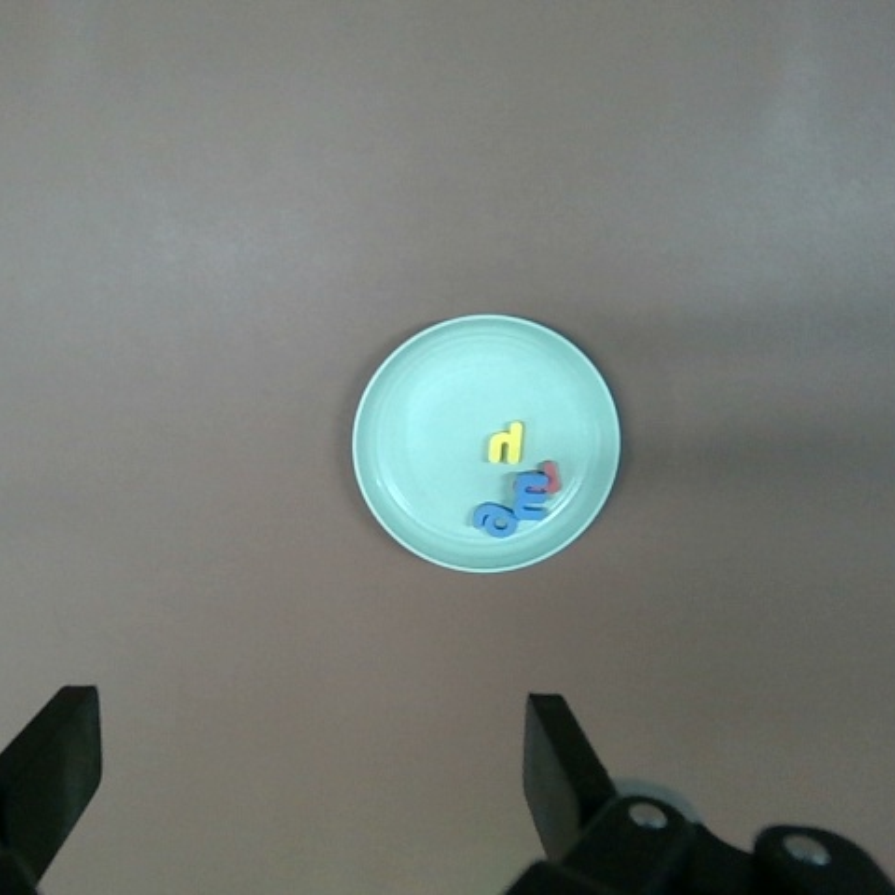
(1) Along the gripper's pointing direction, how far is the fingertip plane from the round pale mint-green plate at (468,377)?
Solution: 404 millimeters
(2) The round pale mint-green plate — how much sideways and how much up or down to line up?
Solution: right: 93 millimeters, then up: 87 millimeters
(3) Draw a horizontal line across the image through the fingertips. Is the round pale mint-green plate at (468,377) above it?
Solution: yes
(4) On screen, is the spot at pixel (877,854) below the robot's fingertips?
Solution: yes
